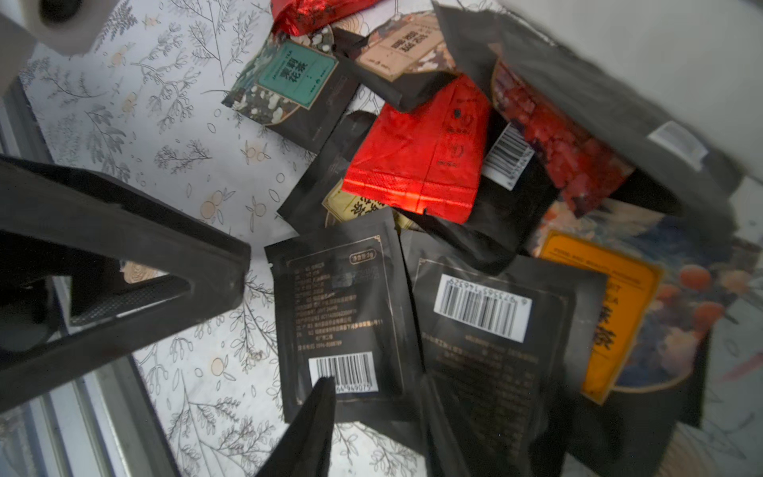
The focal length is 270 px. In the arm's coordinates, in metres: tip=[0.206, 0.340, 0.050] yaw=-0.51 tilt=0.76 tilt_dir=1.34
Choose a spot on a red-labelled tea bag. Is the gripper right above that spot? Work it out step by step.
Red-labelled tea bag: pixel (417, 161)
Spot straight below the gripper: (396, 373)
Error right in the picture ≈ 0.016 m
Error up in the picture ≈ 0.080 m
Picture right, in the arm's axes = (cos(yaw), sin(yaw)) = (cos(-0.51), sin(-0.51)) = (0.873, -0.488)
Picture up, in the arm's axes = (-sin(yaw), cos(yaw)) = (0.488, 0.873)
Move = error right * picture right + error up * picture up = 0.016 * (0.873, -0.488) + 0.080 * (0.488, 0.873) = (0.053, 0.062) m
Target = tip + move = (0.206, 0.340) + (0.053, 0.062) = (0.259, 0.402) m
Distance to move = sqrt(0.053^2 + 0.062^2) = 0.082 m
Lined up (within 0.02 m)? 0.082 >= 0.02, so no
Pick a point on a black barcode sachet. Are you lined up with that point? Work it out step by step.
Black barcode sachet: pixel (478, 305)
Spot straight below the gripper: (396, 373)
Error right in the picture ≈ 0.037 m
Error up in the picture ≈ 0.028 m
Picture right, in the arm's axes = (cos(yaw), sin(yaw)) = (cos(-0.51), sin(-0.51)) = (0.873, -0.488)
Picture up, in the arm's axes = (-sin(yaw), cos(yaw)) = (0.488, 0.873)
Move = error right * picture right + error up * picture up = 0.037 * (0.873, -0.488) + 0.028 * (0.488, 0.873) = (0.046, 0.006) m
Target = tip + move = (0.206, 0.340) + (0.046, 0.006) = (0.252, 0.346) m
Distance to move = sqrt(0.046^2 + 0.006^2) = 0.046 m
Lined up (within 0.02 m)? 0.046 >= 0.02, so no
